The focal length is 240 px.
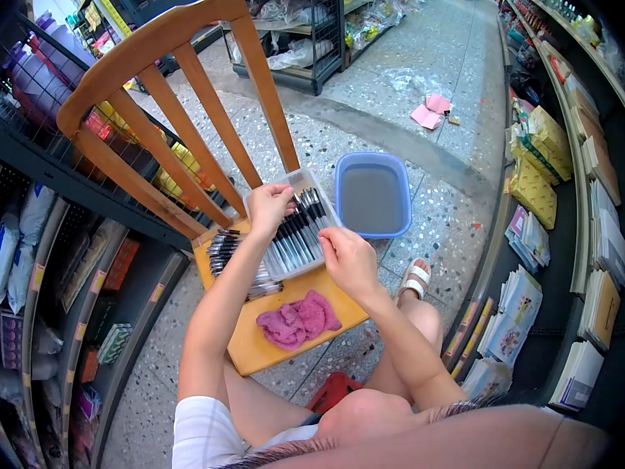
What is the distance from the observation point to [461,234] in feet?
2.924

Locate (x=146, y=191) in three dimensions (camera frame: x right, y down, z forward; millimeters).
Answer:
(-335, -89, 397)

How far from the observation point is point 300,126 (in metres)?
1.113

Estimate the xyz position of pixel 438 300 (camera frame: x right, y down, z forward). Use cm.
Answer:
(50.2, 25.9, 83.0)

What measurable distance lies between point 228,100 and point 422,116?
1.110 m

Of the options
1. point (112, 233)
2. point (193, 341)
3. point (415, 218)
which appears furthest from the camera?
point (415, 218)

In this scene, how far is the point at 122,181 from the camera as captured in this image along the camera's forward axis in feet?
1.091

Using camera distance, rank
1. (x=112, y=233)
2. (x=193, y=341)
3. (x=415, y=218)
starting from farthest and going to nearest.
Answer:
(x=415, y=218) → (x=112, y=233) → (x=193, y=341)

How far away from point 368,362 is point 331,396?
0.240 meters

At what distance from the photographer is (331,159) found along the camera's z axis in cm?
103.8

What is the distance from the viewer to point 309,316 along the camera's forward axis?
46.7 cm

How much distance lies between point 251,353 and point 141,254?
29.26 inches

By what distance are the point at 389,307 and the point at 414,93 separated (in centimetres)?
129.5

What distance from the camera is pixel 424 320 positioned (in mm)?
403

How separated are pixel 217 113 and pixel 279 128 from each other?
0.133m

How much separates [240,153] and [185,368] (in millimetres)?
373

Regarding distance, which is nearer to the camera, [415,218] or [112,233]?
[112,233]

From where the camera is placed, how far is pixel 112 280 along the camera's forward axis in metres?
0.726

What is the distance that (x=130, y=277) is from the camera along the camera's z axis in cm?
82.8

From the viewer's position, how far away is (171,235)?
28.13 inches

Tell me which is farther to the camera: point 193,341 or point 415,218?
point 415,218

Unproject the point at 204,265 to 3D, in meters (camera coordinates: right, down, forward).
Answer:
(-0.261, 0.076, 0.535)

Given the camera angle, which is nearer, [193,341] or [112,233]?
[193,341]
